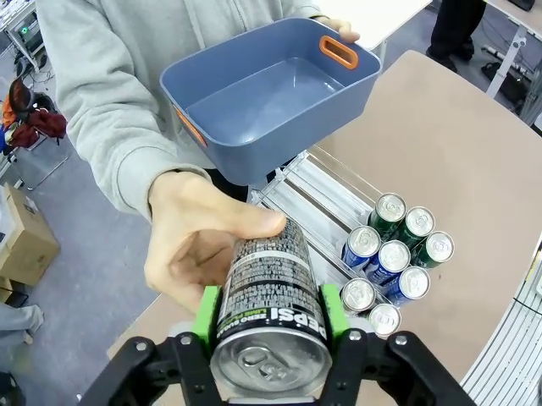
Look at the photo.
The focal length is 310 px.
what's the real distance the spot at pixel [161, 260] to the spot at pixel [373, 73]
A straight line from the spot at pixel [161, 260] to the spot at pixel [373, 73] would be 38.3 cm long.
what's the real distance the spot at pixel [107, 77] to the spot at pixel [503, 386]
A straight line from the spot at pixel [107, 77] to the spot at pixel [503, 386] would be 106.2 cm long.
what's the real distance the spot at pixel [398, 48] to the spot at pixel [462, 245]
A straight line from the spot at pixel [398, 48] to the spot at pixel [462, 245] would be 208.0 cm long.
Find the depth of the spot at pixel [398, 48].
From the viewpoint of this photo, the spot at pixel [398, 48] is 205.1 cm away.
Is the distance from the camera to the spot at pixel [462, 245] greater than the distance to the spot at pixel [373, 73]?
yes
